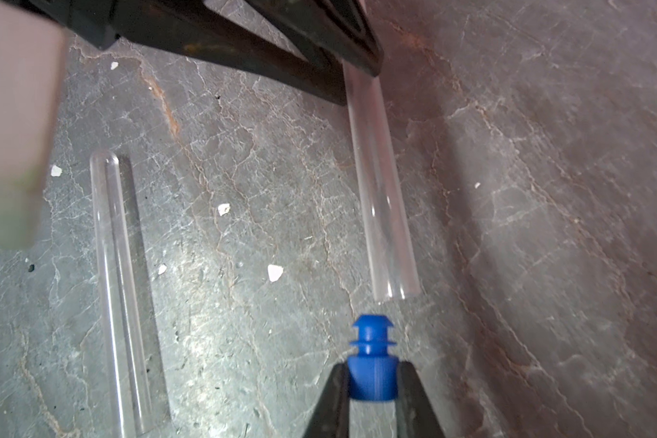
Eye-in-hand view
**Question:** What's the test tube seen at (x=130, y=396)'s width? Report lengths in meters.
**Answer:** Approx. 0.020 meters

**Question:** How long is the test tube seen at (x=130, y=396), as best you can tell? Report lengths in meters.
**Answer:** Approx. 0.147 meters

